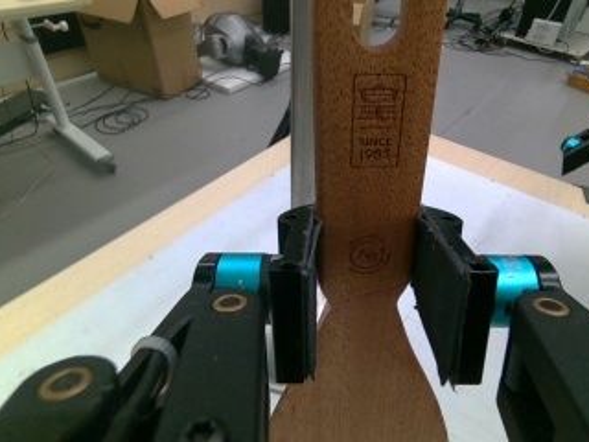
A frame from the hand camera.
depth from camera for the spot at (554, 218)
0.51 meters.

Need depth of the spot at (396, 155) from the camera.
0.09 meters.

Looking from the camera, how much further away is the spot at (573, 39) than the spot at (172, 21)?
1.07 meters.

